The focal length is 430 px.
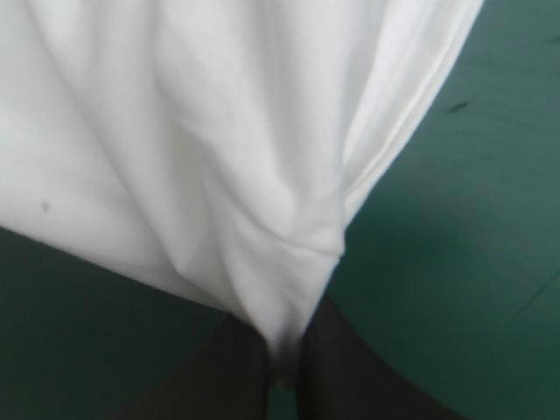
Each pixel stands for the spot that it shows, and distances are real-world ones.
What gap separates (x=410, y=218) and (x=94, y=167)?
90 mm

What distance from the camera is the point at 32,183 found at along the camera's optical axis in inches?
4.68

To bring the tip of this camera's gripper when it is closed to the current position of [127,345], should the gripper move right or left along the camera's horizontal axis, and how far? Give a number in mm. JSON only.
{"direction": "left", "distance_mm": 50}

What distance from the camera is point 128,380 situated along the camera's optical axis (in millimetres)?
144

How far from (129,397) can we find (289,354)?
0.077 meters

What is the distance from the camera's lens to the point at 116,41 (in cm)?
10.4

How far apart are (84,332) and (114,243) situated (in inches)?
1.55

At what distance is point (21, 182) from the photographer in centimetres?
11.9

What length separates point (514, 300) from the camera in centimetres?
13.0

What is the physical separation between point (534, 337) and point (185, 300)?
108mm

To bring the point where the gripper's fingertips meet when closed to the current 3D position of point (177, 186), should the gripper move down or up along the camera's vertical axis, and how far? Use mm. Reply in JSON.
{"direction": "up", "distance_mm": 33}

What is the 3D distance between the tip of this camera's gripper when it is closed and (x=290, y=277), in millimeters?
21

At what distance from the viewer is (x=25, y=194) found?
120mm

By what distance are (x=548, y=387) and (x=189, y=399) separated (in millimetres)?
126

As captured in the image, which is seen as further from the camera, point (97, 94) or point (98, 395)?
point (98, 395)

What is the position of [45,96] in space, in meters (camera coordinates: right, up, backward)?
(-0.060, 0.024, -0.112)

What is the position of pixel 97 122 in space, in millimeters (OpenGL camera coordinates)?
(-46, 17, -111)

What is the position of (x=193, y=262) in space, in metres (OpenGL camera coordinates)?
(-0.023, -0.020, -0.118)

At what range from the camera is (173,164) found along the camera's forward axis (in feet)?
0.362

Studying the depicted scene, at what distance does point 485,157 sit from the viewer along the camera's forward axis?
4.75 inches

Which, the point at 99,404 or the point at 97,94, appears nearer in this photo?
the point at 97,94

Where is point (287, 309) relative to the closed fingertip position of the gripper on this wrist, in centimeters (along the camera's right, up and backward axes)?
(0.1, 0.5, 2.4)

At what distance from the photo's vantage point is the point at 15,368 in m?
0.145

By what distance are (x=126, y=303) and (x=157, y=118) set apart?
63 millimetres
